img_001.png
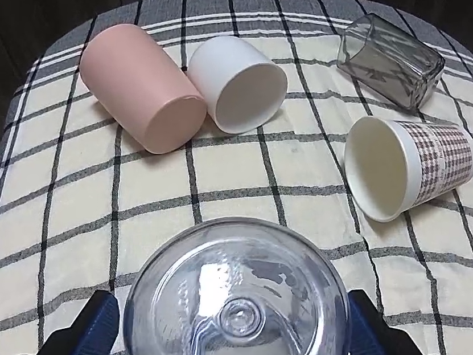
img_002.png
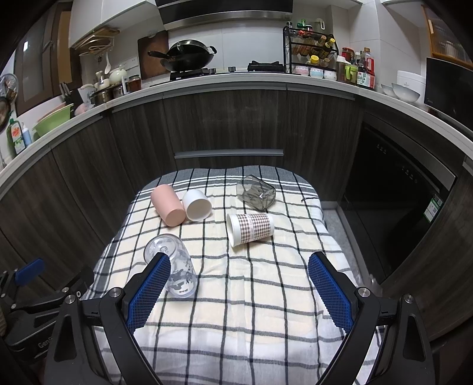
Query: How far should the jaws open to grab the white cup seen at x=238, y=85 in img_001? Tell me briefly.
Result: Close to 5.8 centimeters.
